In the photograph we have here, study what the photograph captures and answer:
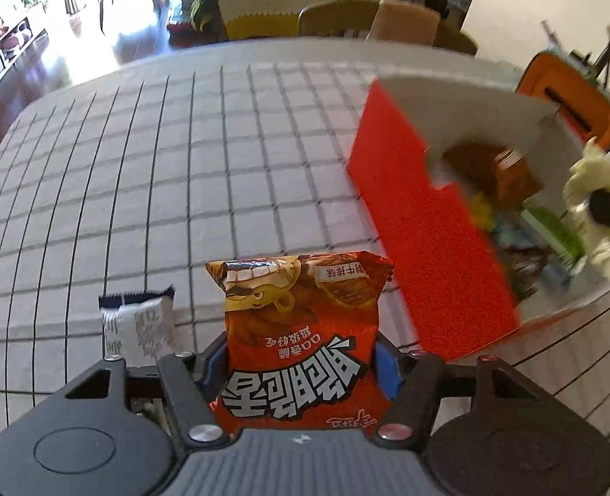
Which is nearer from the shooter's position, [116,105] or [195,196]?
[195,196]

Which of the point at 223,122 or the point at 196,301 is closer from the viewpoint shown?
the point at 196,301

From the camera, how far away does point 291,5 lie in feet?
4.629

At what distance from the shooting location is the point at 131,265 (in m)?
0.240

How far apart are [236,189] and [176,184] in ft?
0.194

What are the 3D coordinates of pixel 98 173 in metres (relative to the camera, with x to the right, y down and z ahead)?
(-0.217, -0.081, 0.285)

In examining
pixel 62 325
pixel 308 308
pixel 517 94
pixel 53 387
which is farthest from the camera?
pixel 517 94

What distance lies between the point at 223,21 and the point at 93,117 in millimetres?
1563

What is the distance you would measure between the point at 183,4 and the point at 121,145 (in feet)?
8.302

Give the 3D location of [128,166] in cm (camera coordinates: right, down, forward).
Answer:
(-18.2, -8.6, 29.2)

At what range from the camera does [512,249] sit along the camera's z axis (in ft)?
0.807

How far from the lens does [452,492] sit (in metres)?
0.038

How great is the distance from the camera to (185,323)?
222 mm

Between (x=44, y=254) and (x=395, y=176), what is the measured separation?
1.045 feet

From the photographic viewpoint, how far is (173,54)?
0.416 meters

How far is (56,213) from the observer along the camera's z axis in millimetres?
256

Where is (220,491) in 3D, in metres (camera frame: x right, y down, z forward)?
(-0.014, 0.041, 0.041)

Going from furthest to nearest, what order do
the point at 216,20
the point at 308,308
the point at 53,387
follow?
the point at 216,20, the point at 53,387, the point at 308,308

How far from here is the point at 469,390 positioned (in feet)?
0.265

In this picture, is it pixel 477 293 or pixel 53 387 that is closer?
pixel 477 293

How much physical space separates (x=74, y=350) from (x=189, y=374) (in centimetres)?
19.1

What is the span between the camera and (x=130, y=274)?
0.236 meters

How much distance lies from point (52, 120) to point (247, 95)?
0.946ft
